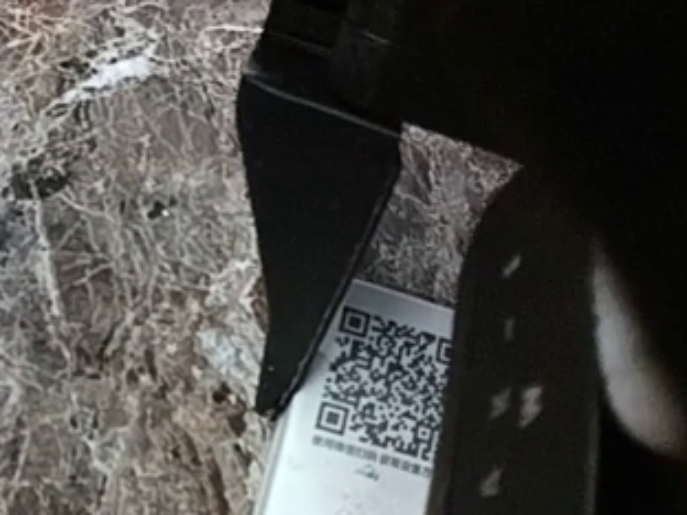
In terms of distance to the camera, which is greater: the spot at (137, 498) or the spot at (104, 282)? The spot at (104, 282)
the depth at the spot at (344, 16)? 85 mm
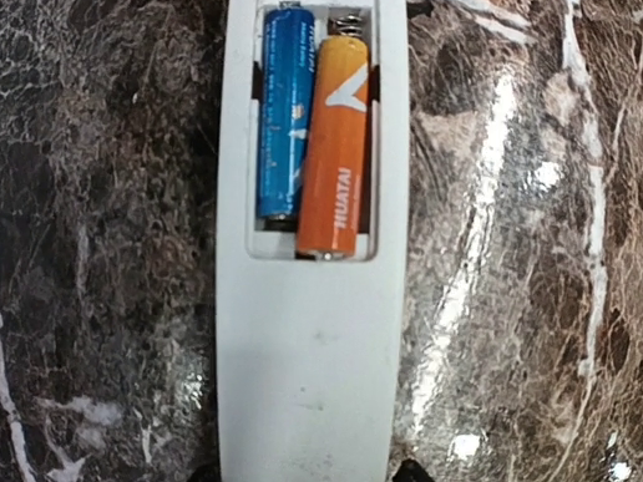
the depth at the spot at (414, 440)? 101 mm
